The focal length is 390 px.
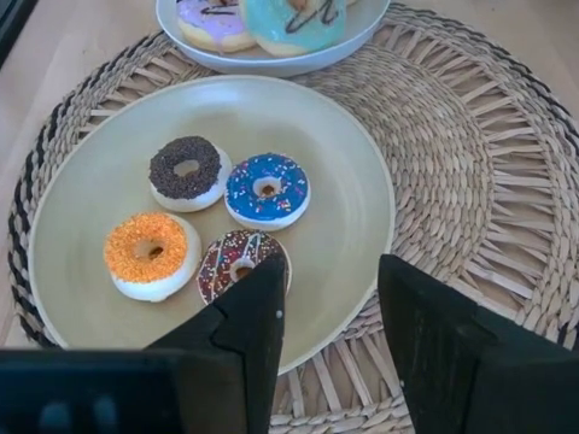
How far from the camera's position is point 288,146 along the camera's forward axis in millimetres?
256

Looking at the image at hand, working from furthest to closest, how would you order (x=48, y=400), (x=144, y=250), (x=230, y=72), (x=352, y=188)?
1. (x=230, y=72)
2. (x=352, y=188)
3. (x=144, y=250)
4. (x=48, y=400)

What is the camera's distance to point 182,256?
20.3 centimetres

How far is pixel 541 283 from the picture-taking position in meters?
0.21

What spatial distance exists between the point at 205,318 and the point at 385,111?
243 mm

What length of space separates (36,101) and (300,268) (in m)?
0.27

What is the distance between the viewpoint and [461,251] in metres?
0.22

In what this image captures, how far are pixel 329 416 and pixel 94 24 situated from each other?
39.3 cm

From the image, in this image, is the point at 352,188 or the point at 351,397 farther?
the point at 352,188

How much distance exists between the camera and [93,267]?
0.721 ft

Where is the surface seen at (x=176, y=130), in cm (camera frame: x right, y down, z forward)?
(-7.6, -5.8, 26.6)

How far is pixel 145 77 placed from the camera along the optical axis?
323 mm

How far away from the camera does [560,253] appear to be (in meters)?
0.21

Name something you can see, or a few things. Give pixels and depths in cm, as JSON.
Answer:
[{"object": "round woven straw mat", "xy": [490, 157], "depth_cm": 25.0}, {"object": "orange sugar-crusted donut", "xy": [148, 252], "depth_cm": 20.9}, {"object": "blue-iced donut", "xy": [267, 189], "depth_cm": 22.3}, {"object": "chocolate speckled donut", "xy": [238, 263], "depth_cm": 20.0}, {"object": "brown-sprinkled donut", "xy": [187, 172], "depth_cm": 23.6}, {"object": "wide pale-green plate", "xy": [65, 205], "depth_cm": 23.1}]

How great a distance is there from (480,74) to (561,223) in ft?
0.44

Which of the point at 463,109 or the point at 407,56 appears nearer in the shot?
the point at 463,109

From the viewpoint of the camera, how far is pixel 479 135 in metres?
0.26

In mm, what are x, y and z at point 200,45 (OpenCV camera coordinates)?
(-69, -135, 306)
